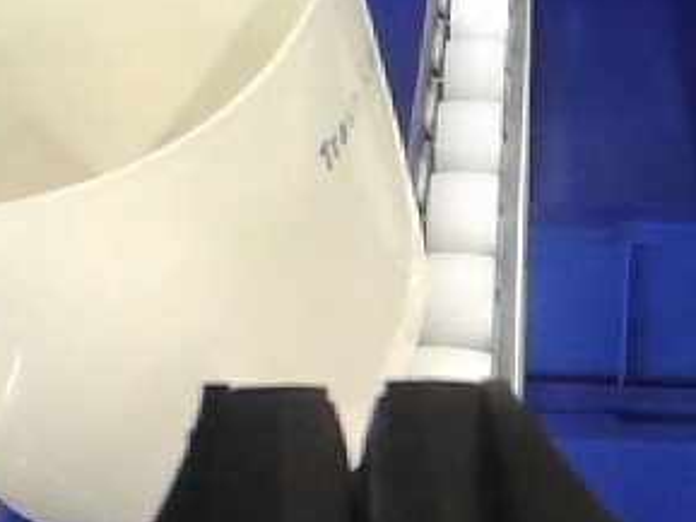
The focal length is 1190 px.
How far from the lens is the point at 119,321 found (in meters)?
0.236

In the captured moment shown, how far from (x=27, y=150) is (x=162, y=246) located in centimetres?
12.4

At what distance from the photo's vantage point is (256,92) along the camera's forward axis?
228 mm

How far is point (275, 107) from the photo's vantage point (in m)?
0.233

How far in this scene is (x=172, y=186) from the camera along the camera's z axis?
22.4cm

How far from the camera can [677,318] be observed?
2.270 feet

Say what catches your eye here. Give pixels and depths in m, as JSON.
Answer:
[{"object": "white bin", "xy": [102, 205], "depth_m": 0.220}]

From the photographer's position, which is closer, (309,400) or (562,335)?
(309,400)

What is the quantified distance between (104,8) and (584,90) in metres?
0.650

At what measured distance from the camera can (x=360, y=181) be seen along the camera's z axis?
26.5 centimetres

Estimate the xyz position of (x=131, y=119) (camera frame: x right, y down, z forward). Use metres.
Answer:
(-0.064, -0.042, 0.348)

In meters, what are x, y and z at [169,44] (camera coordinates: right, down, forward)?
(-0.051, -0.062, 0.336)

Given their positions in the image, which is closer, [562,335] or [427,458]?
[427,458]

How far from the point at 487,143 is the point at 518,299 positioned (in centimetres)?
6.0

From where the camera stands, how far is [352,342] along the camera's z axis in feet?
0.906

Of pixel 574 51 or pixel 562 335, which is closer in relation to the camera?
pixel 562 335

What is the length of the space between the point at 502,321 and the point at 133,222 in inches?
5.60

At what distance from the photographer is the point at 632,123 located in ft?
2.938
